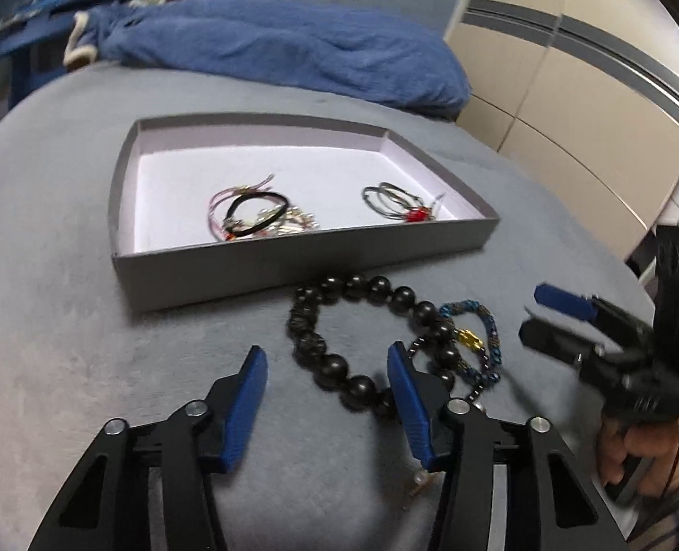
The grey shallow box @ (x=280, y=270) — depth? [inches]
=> 5.3 in
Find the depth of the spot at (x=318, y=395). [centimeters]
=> 11.5 cm
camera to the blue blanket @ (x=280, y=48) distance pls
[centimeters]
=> 66.1 cm
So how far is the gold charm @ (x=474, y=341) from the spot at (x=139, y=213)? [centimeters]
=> 22.5 cm
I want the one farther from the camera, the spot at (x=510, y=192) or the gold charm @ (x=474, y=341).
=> the spot at (x=510, y=192)
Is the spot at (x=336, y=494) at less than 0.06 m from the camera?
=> no
